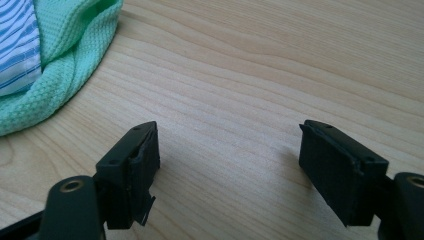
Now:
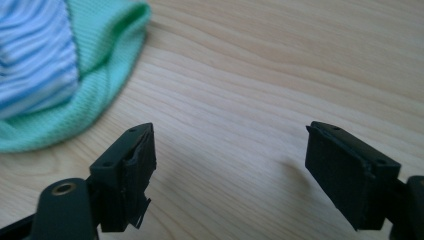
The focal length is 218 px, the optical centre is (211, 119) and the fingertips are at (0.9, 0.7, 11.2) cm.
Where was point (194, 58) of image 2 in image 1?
[167, 48]
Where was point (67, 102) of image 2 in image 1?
[27, 90]
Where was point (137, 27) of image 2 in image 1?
[108, 15]
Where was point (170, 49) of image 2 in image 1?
[143, 39]
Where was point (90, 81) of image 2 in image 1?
[54, 69]
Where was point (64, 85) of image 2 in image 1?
[24, 72]
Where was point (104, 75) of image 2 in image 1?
[71, 63]
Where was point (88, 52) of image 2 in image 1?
[53, 39]
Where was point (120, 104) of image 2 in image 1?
[87, 93]
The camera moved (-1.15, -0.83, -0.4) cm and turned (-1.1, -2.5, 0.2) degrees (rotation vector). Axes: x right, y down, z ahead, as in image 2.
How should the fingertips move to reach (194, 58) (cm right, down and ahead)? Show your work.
Match in image 1: (167, 48)
Lens distortion: small
With the camera's turn undone = (167, 48) rotated by (1.1, 2.5, -0.2) degrees = (176, 44)
Shift in x = 176 - 194 = -18 px
Pixels from centre = 176 - 211 = -35 px
Depth = (focal length * move right - pixels from centre * move ahead) / shift = (218 * (-1.15) - (-35) * (-0.4)) / (-18) = (-250.7 - 14) / (-18) = -264.7 / (-18) = 14.7 cm
Right of the camera = (x - centre x) * depth / focal length = (194 - 211) * 14.7 / 218 = -1.1 cm
Down from the camera = (y - centre y) * depth / focal length = (58 - 119) * 14.7 / 218 = -4.1 cm
From the fingertips = (right, down, depth) - fingertips = (-1.1, -4.1, 14.7) - (0.9, 0.7, 11.2) = (-2.0, -4.8, 3.5) cm
If I closed now, would that point be between the fingertips? no
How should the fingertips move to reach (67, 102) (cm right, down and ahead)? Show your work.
Match in image 1: (27, 90)
Lens distortion: small
With the camera's turn undone = (27, 90) rotated by (1.1, 2.5, -0.2) degrees = (42, 87)
Shift in x = 42 - 67 = -25 px
Pixels from centre = 42 - 211 = -169 px
Depth = (focal length * move right - pixels from centre * move ahead) / shift = (218 * (-1.15) - (-169) * (-0.4)) / (-25) = (-250.7 - 67.6) / (-25) = -318.3 / (-25) = 12.7 cm
Right of the camera = (x - centre x) * depth / focal length = (67 - 211) * 12.7 / 218 = -8.4 cm
Down from the camera = (y - centre y) * depth / focal length = (102 - 119) * 12.7 / 218 = -1.0 cm
From the fingertips = (right, down, depth) - fingertips = (-8.4, -1.0, 12.7) - (0.9, 0.7, 11.2) = (-9.3, -1.7, 1.5) cm
If I closed now, would that point be between the fingertips? no
